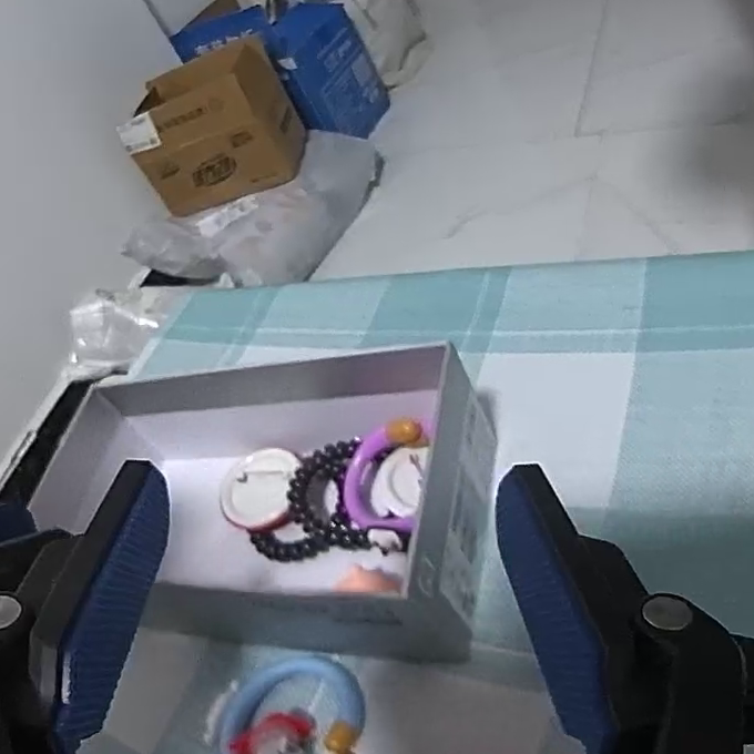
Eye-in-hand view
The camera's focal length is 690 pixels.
Question: Would the box at column 215, row 130 be too wide for fingers opened to 0.4 m? Return a boolean.
Answer: False

Question: Must the box at column 215, row 130 go left or right to be in the horizontal centre of the picture?
Answer: right

